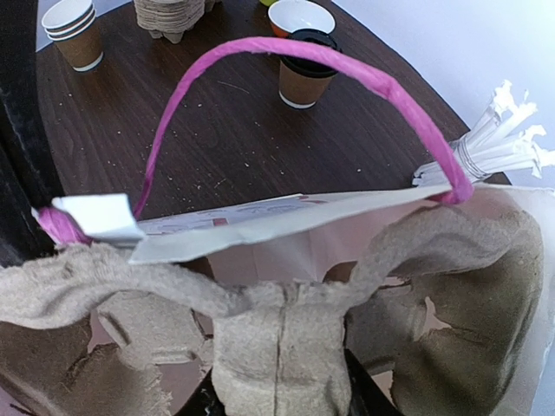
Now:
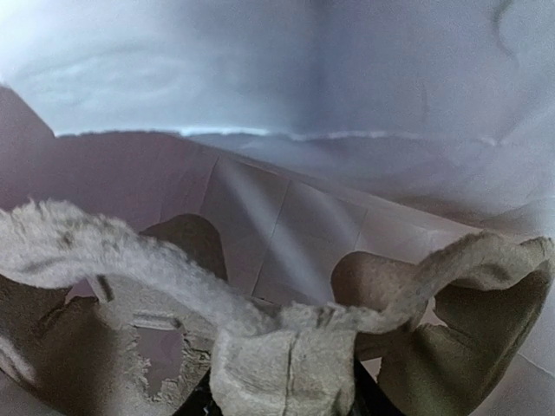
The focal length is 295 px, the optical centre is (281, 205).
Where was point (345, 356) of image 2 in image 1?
on the gripper
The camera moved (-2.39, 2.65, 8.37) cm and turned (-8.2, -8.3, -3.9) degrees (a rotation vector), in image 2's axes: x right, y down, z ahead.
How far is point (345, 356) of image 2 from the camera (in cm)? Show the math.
Same point in image 1: it moves with the camera, so can't triangulate
Estimated depth ~ 6.0 cm
